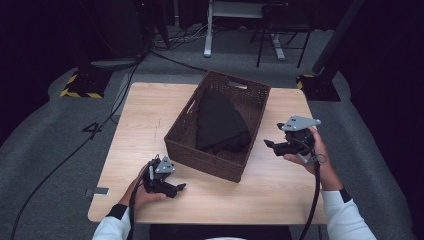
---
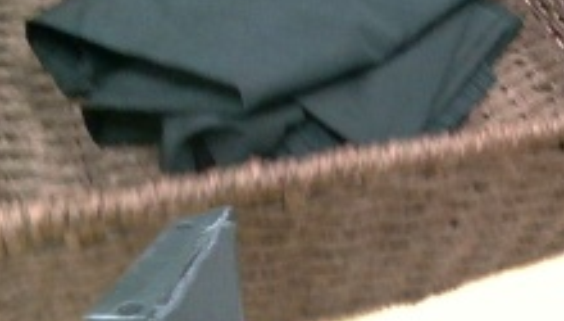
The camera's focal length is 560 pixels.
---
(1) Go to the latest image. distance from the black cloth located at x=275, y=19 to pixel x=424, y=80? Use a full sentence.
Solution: distance from the black cloth located at x=275, y=19 to pixel x=424, y=80 is roughly 8.4 centimetres
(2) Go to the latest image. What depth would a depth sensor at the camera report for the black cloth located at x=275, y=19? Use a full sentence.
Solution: The distance from the camera to the black cloth located at x=275, y=19 is 28.0 centimetres.
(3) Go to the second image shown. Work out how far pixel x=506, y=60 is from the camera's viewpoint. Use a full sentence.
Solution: The photo places pixel x=506, y=60 at a depth of 36.2 centimetres.
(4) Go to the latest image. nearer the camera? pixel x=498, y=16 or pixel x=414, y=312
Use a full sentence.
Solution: Comparing how far pixel x=498, y=16 and pixel x=414, y=312 are from the camera, the nearer is pixel x=414, y=312.
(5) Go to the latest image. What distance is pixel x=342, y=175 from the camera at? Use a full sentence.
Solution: Pixel x=342, y=175 appears at a camera distance of 15.0 centimetres.
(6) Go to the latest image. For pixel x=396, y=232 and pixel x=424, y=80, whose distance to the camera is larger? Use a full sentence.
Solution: Of pixel x=396, y=232 and pixel x=424, y=80, the camera is farther from pixel x=424, y=80.
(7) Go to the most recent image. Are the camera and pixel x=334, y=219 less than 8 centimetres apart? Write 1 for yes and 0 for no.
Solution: 0
